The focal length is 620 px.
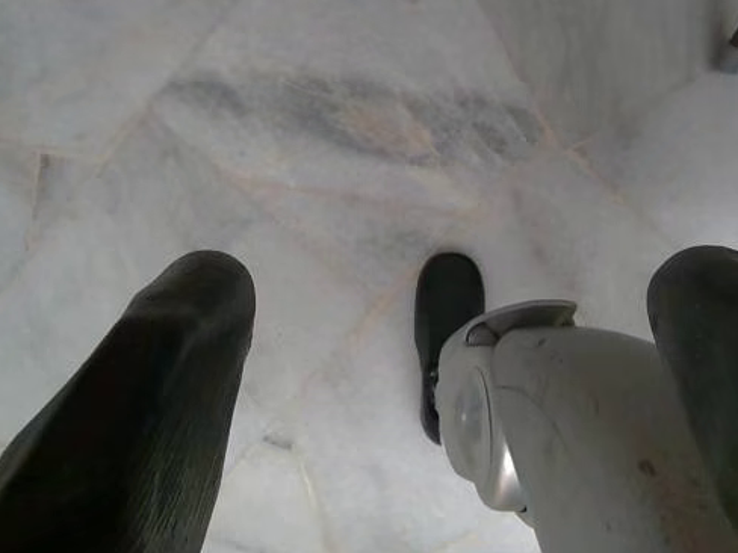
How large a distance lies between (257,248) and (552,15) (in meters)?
0.37

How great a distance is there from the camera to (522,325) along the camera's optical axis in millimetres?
264

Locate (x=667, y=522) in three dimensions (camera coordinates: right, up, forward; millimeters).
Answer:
(58, -48, 118)

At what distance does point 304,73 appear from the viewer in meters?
0.59

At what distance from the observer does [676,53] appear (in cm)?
56.9

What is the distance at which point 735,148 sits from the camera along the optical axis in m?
0.57

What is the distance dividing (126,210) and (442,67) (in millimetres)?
341

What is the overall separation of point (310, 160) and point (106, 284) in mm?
239

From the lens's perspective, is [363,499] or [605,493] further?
[363,499]

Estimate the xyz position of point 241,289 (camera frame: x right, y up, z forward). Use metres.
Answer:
(-0.020, -0.002, 0.098)

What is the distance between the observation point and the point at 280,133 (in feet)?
1.98

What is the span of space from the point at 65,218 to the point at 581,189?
0.51 m

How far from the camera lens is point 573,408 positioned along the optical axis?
177 millimetres

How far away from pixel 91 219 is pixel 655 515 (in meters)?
0.61

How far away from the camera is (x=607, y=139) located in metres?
0.58

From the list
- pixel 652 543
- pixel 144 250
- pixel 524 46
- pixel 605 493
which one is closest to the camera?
pixel 652 543

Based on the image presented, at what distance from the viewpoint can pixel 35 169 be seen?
2.056 feet

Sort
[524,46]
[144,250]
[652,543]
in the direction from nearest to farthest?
[652,543] → [524,46] → [144,250]

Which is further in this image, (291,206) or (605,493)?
(291,206)

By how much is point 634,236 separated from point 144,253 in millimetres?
484

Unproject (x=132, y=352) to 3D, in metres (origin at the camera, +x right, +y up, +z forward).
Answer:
(-0.027, -0.009, 0.072)

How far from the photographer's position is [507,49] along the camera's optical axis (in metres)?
0.58

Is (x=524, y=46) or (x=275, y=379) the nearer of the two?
(x=524, y=46)
